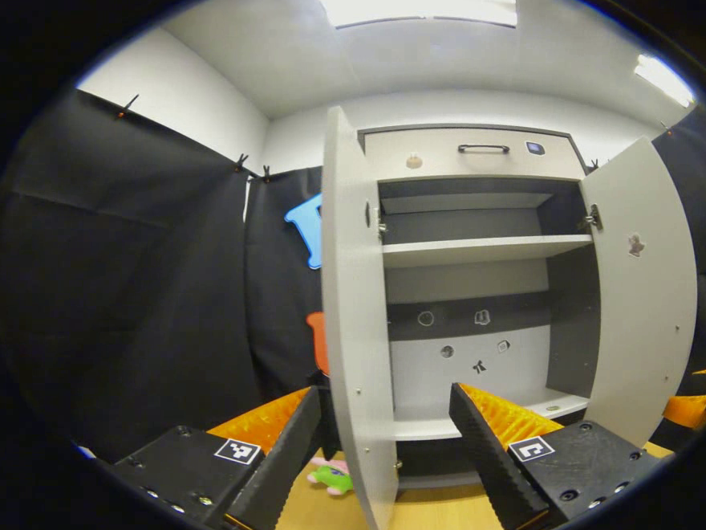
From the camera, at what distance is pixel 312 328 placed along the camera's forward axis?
0.941m

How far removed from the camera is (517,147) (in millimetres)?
421

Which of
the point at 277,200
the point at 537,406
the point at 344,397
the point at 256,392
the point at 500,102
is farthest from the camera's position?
the point at 500,102

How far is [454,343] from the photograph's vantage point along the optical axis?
2.186 ft

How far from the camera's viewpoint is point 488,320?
2.118ft

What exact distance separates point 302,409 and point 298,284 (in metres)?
0.884

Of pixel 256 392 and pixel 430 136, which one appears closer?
pixel 430 136

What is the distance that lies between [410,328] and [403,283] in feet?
0.491

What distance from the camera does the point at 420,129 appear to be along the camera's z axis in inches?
19.04

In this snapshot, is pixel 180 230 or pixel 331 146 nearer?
pixel 331 146

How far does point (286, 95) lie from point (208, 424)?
7.245ft

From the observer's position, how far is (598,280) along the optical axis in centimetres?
35.4

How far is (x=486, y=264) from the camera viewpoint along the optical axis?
66.5 centimetres

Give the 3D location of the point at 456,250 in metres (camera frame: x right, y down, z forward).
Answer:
(0.191, -0.033, 0.447)

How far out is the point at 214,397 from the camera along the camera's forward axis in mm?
655

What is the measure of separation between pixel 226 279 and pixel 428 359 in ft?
2.418

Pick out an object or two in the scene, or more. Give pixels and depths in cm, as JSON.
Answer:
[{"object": "dark handle", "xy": [484, 148], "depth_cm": 44.0}, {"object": "shoe cabinet", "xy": [472, 250], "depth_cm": 44.6}]

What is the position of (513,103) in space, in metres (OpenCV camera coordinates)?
(1.131, -1.435, 1.293)
